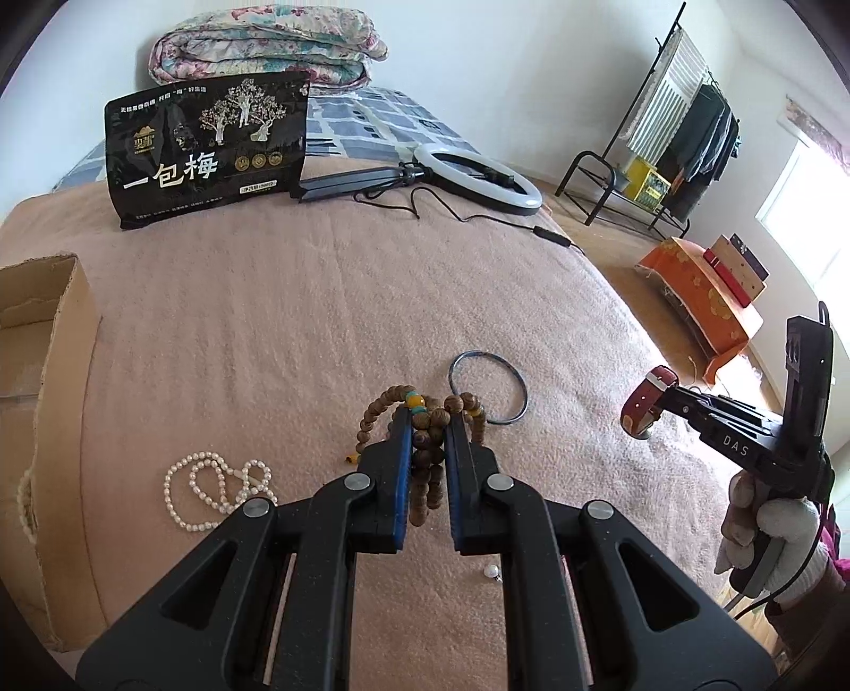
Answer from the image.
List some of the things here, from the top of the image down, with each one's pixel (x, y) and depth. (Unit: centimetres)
- yellow box: [646, 187], 164.1 cm
- white ring light: [530, 201], 50.7 cm

